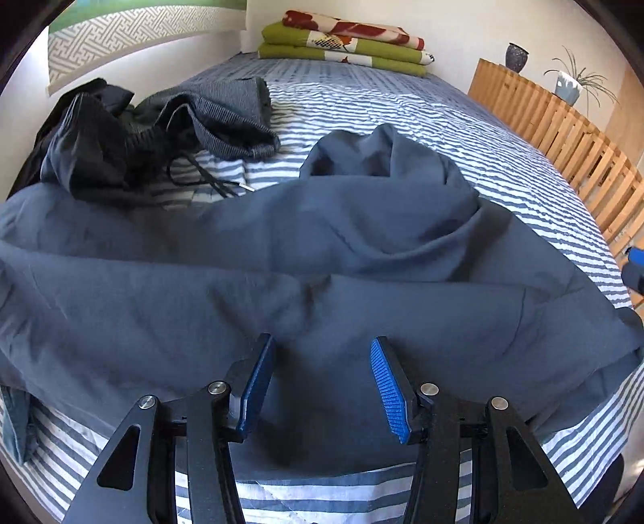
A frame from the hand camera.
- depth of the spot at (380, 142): 184 millimeters
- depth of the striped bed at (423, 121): 391 millimeters
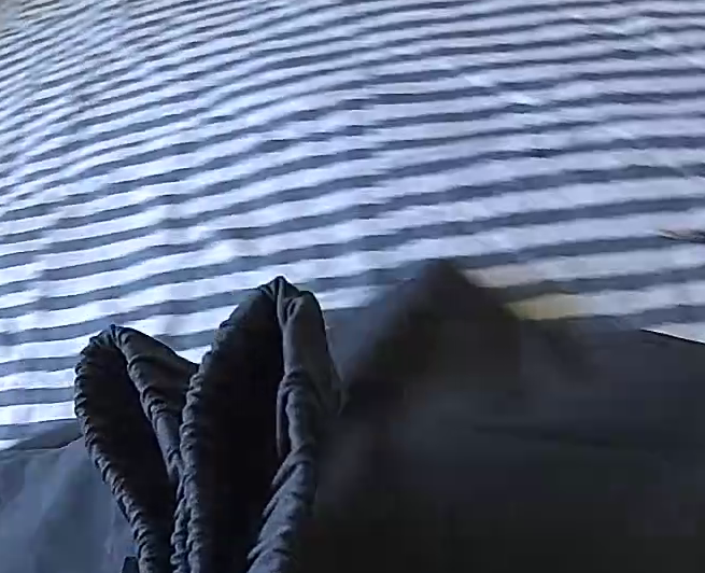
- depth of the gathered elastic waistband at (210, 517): 94 millimeters
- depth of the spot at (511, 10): 353 millimeters
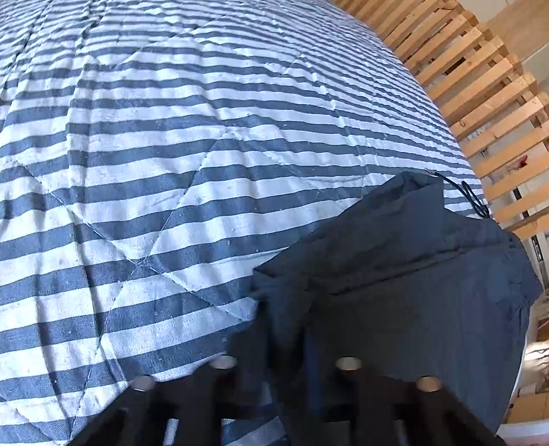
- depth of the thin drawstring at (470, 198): 309 millimeters
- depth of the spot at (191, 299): 99 millimeters
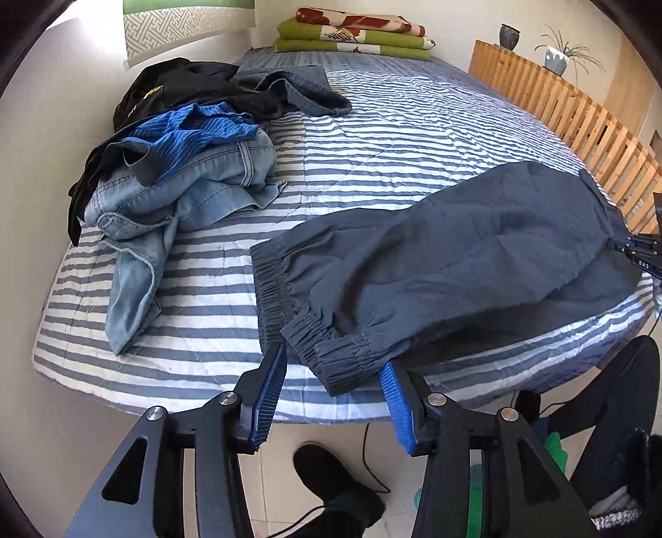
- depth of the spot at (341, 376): 127 millimeters
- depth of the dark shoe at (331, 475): 447 millimeters
